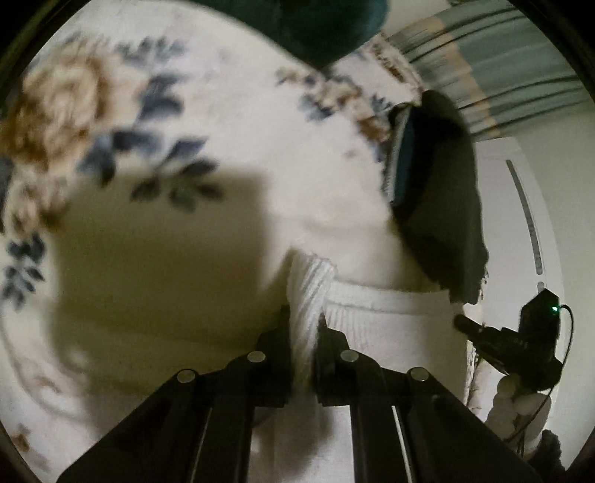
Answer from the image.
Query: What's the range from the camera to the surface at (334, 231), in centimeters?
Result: around 14.6 cm
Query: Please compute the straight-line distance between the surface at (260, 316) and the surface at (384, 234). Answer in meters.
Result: around 0.129 m
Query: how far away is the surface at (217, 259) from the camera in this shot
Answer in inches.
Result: around 4.0 in
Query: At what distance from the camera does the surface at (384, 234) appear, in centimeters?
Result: around 18.6 cm
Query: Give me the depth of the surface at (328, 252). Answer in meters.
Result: around 0.143 m
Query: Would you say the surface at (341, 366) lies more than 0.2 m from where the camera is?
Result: no
